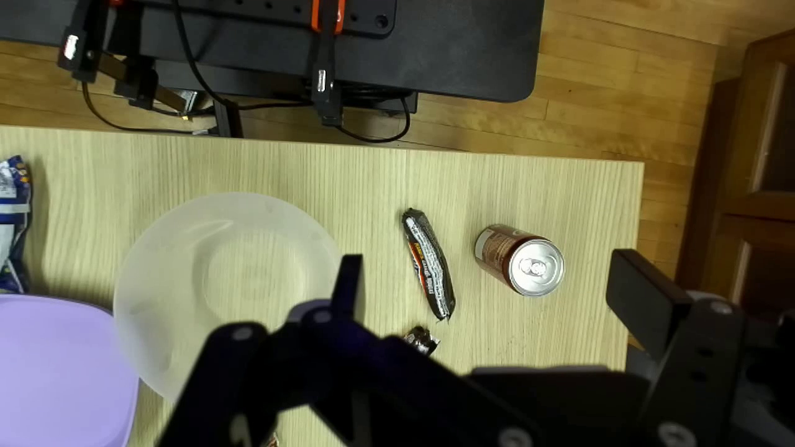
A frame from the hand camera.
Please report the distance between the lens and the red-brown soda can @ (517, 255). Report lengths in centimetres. 40.9 cm.
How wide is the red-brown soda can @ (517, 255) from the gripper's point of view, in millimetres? 51 mm.
